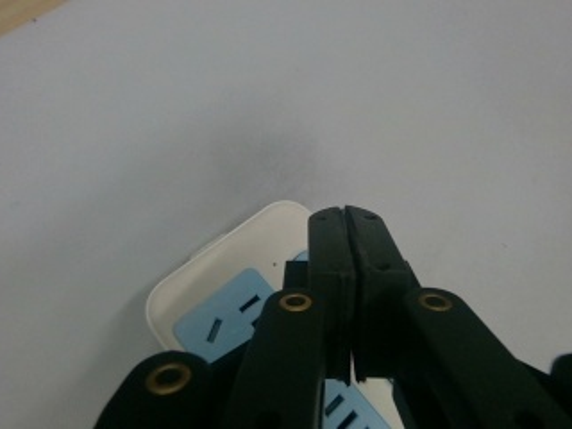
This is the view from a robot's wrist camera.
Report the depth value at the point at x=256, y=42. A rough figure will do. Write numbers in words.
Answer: twenty-three centimetres
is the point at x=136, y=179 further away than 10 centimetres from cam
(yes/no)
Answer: yes
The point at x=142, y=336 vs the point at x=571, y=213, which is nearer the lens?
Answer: the point at x=142, y=336
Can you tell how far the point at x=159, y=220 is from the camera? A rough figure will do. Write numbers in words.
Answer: seventeen centimetres
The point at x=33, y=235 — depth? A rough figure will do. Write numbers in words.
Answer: sixteen centimetres
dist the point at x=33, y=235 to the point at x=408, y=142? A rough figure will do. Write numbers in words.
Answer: eighteen centimetres
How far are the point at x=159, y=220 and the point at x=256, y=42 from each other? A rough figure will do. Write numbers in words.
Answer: twelve centimetres
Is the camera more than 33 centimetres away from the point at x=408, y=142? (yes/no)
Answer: no
